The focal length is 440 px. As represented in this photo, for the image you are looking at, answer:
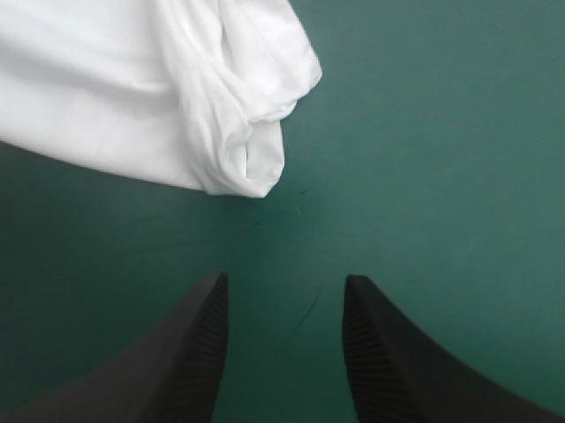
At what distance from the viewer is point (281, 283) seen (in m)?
0.25

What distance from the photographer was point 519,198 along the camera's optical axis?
258 mm

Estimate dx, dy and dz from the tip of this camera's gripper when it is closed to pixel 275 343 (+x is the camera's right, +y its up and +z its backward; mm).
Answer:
(-5, -56, -131)

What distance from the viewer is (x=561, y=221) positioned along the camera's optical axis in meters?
0.26

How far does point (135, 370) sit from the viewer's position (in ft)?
0.24

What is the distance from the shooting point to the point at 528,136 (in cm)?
25.6

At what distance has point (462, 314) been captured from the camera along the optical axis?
26.0 centimetres

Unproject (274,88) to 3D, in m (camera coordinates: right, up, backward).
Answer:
(-0.003, 0.055, -0.234)

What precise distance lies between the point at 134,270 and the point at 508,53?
0.24 metres

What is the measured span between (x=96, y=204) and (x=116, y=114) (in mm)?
50

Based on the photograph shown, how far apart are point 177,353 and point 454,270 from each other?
216 mm

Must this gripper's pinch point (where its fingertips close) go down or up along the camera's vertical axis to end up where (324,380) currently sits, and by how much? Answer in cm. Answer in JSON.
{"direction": "down", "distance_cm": 7.9}

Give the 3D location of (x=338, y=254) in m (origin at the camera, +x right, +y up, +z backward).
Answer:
(0.033, -0.036, -0.250)

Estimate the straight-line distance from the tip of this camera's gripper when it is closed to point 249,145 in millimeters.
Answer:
128

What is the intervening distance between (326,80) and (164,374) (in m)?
0.20

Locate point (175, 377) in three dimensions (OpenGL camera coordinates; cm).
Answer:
(-1.7, -3.0, -7.1)

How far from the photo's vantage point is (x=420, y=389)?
0.225 ft

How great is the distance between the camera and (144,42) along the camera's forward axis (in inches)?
9.12

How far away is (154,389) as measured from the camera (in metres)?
0.07

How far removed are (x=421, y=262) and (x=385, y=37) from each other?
130mm

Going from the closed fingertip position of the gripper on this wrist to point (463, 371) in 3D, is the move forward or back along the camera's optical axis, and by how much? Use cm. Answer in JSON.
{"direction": "back", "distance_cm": 4.7}

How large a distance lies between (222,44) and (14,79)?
0.11 metres
